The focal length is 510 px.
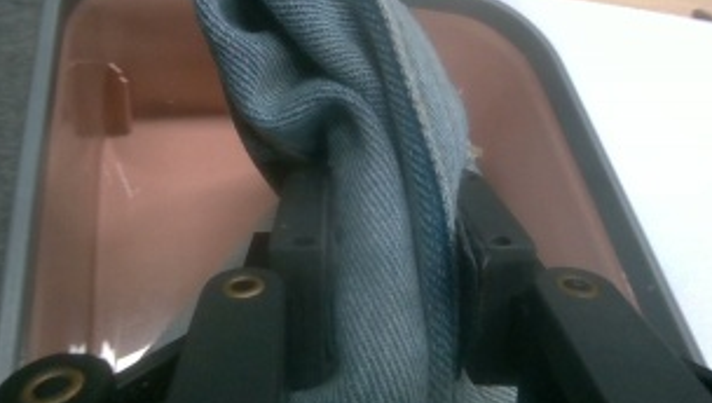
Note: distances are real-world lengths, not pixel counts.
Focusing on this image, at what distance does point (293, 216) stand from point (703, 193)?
38.2 centimetres

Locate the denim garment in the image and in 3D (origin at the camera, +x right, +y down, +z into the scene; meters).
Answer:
(352, 94), at (-0.001, -0.019, 0.090)

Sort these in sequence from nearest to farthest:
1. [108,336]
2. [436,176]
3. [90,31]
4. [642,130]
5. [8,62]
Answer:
1. [436,176]
2. [90,31]
3. [108,336]
4. [642,130]
5. [8,62]

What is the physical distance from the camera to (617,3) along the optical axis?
48.9 centimetres

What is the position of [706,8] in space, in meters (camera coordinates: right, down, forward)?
(0.380, -0.210, 0.556)

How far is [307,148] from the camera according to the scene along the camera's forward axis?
0.322 feet

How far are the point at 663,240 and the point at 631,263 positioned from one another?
176mm

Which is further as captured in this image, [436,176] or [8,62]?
[8,62]

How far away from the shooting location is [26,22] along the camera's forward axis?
95.3cm

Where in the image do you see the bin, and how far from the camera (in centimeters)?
(48, 71), 13.5 centimeters

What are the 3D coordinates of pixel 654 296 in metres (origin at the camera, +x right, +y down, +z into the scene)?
(0.102, 0.032, 0.179)

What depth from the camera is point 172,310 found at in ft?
0.683

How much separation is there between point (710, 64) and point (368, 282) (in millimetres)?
502

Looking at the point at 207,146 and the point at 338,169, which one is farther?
the point at 207,146

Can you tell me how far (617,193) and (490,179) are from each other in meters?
0.062

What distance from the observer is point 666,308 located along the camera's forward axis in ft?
0.579

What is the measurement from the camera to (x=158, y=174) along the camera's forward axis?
0.748ft

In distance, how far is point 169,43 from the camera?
0.201 meters

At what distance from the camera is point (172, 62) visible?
210mm
